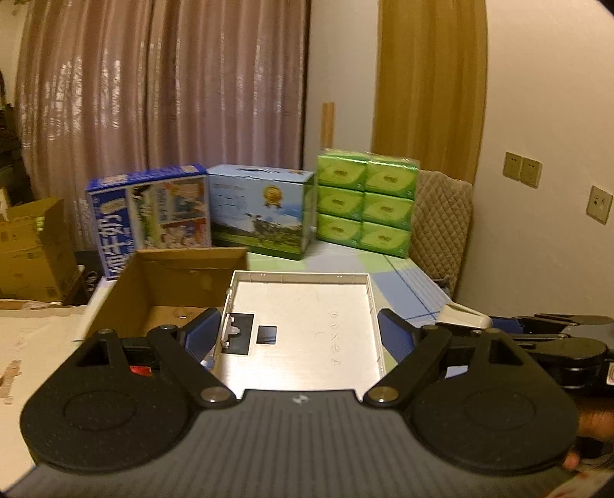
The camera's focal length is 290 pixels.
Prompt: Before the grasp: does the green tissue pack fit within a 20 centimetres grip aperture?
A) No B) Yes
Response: B)

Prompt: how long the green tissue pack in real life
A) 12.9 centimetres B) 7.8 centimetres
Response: A)

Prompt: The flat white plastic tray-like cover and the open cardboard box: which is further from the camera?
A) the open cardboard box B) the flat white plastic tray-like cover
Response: A)

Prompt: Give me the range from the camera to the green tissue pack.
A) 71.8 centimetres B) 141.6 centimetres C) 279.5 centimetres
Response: A)

